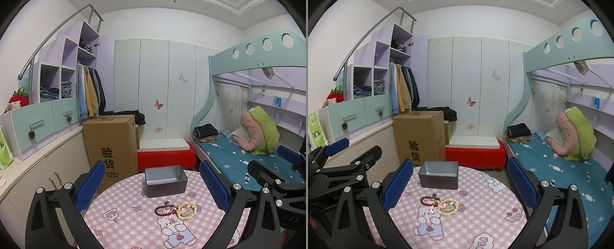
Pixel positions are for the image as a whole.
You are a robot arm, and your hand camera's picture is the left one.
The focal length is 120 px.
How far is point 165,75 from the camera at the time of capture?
151.1 cm

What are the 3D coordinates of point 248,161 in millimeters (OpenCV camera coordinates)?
(1046, 360, 959)

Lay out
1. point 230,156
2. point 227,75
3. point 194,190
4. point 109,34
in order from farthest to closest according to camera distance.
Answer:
1. point 227,75
2. point 109,34
3. point 230,156
4. point 194,190

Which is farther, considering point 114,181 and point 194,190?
point 114,181

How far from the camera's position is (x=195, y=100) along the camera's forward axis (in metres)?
1.63

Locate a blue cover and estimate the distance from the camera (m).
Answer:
(239, 159), 1.025 m

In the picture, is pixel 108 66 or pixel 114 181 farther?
pixel 108 66

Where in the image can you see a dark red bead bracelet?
(164, 209)

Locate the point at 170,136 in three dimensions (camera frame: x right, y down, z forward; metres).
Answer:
(0.259, 0.125, 1.774)

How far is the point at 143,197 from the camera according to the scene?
37.4 centimetres

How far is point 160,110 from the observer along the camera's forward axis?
5.433ft

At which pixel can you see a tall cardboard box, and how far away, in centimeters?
[112,145], 97.1 centimeters

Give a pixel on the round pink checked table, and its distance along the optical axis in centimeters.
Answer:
[130,216], 28.8 centimeters

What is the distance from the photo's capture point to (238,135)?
135.1 centimetres

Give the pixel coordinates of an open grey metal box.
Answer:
[165, 181]

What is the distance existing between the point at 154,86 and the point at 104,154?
1.08 metres

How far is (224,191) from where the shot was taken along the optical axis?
63 mm

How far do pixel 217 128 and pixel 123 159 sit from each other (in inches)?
60.76

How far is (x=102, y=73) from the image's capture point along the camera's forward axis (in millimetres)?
1368

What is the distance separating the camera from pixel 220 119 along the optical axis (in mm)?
1712

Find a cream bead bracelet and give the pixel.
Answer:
[186, 210]

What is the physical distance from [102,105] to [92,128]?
553mm

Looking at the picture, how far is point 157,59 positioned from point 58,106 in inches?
53.06
